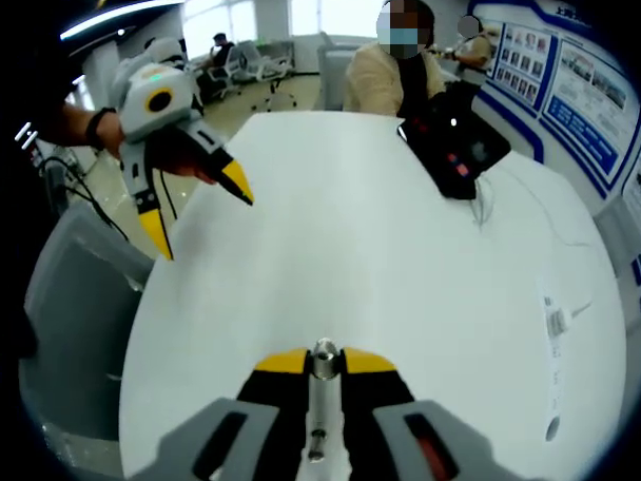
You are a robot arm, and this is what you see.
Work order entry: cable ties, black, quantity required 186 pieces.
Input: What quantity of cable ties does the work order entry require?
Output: 186 pieces
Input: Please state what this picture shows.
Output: The picture shows two yellow-tipped grippers at a white table in an office-like room with several people present.
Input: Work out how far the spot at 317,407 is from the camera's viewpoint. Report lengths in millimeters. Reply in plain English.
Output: Looking through the camera, the spot at 317,407 is about 159 mm away.
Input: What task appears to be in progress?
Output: A gripper appears to be handling a small metallic object above a white table.
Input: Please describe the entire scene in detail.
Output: A wide-angle view shows a white table with a gripper with yellow-tipped jaws in the foreground holding a small shiny metallic object, while a similar yellow-tipped gripper is held over the table on the left. A person sits at the far side of the table near a black device, and a white power strip lies on the right. Office chairs, other people, bright windows and blue-and-white wall display boards are visible in the background.
